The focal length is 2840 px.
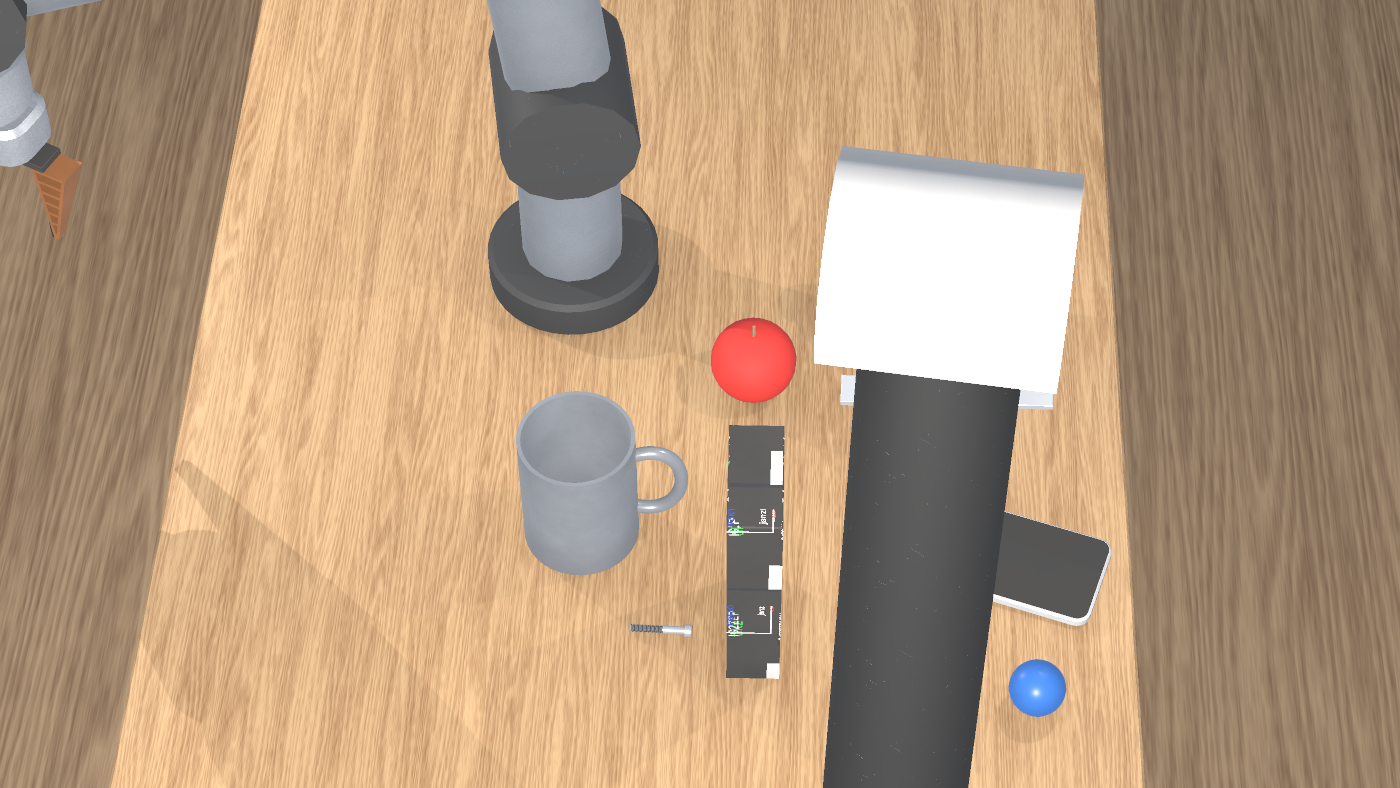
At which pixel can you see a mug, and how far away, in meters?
[589,509], 1.999 meters

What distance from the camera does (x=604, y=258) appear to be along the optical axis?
218.2cm

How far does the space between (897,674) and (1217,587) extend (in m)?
1.474

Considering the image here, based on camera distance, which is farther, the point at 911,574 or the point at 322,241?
the point at 322,241

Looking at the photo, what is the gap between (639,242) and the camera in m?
2.211

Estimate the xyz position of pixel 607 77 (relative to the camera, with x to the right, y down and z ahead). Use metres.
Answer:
(-0.066, -0.227, 2.041)

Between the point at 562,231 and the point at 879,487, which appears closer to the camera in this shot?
the point at 879,487

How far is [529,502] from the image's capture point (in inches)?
79.52

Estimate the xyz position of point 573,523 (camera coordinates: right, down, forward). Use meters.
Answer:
(-0.089, 0.092, 2.010)

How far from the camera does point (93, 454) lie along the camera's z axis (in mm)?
2922

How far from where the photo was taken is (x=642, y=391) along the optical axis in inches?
85.24

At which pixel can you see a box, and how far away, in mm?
(754, 550), 1881 mm

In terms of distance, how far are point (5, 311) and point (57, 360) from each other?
0.308 ft

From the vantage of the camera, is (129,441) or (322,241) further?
(129,441)

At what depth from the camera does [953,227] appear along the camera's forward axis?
4.037 ft

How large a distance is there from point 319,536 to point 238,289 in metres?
0.251

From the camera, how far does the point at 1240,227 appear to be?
310.3 cm

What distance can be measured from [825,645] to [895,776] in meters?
0.576

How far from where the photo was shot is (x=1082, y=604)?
2.032 metres
